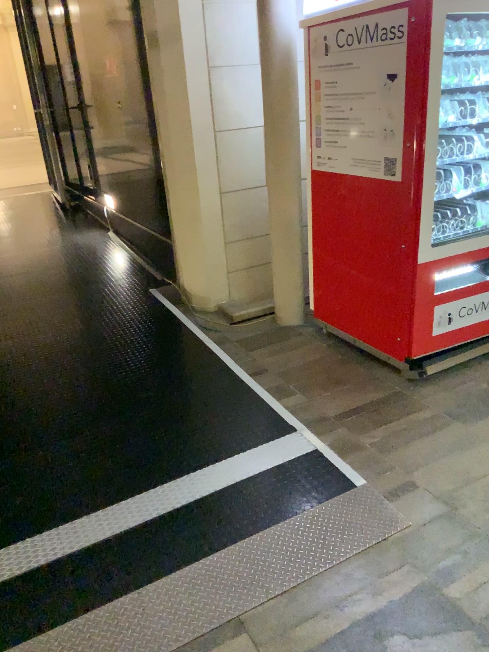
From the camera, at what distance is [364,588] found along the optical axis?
5.74 feet

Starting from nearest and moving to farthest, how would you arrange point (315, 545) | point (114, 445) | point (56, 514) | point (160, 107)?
point (315, 545) < point (56, 514) < point (114, 445) < point (160, 107)

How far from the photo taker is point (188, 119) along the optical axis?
3.57m

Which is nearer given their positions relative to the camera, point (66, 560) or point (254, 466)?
point (66, 560)

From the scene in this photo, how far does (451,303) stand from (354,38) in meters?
1.43

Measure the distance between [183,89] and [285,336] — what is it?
1.73m

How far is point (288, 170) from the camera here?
11.0 ft

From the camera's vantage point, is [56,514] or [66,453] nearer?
[56,514]

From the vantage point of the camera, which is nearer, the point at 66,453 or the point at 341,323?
the point at 66,453

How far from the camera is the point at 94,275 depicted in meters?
4.37

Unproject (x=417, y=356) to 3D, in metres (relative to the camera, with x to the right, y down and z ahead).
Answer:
(0.93, 0.20, 2.89)

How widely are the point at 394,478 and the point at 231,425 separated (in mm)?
781

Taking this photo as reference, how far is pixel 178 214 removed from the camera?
391cm

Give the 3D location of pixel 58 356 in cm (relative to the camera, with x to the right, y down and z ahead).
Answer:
(-110, 22, 322)

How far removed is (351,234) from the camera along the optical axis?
306cm

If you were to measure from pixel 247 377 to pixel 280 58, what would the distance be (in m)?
1.86

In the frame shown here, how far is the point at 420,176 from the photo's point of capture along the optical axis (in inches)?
99.1

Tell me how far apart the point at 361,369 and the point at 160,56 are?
236cm

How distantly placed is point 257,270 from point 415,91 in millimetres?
2011

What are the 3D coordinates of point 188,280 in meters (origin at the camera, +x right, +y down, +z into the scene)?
(-0.42, -0.29, 4.09)

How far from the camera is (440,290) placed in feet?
9.33

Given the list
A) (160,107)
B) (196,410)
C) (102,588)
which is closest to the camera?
(102,588)

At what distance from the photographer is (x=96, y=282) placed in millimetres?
4227
